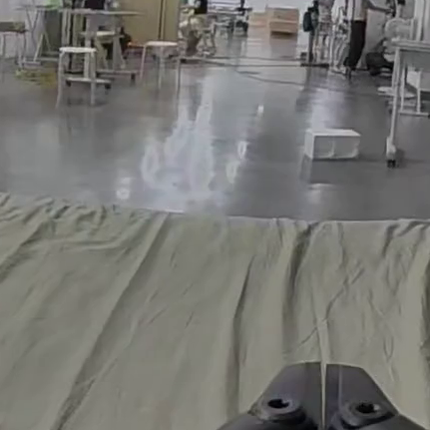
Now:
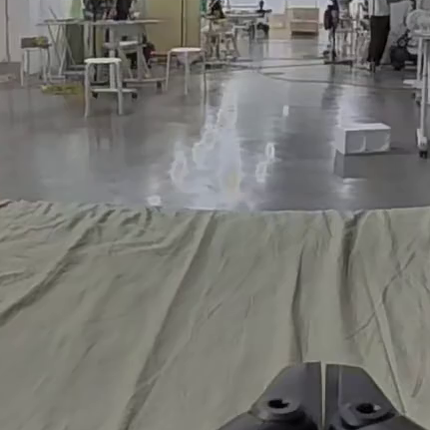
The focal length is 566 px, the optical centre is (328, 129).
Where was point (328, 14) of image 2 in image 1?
[308, 16]
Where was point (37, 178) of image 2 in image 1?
[5, 164]
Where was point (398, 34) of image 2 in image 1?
[375, 41]
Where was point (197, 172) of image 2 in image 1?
[167, 167]
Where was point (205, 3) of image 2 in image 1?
out of view
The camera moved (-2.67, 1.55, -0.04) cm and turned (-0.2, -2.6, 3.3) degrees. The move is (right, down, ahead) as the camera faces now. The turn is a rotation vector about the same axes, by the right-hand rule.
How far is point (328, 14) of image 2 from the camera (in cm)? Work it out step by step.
In image 1: (308, 16)
Lens distortion: small
Corrected for the turn = (308, 16) rotated by (0.2, 2.6, -3.3) degrees = (327, 15)
Shift in x = 327 - 328 = -1 px, too small to triangulate
Estimated depth: about 702.4 cm
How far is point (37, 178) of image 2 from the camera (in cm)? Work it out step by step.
In image 1: (5, 164)
Lens distortion: too large to triangulate
Estimated depth: about 284.2 cm
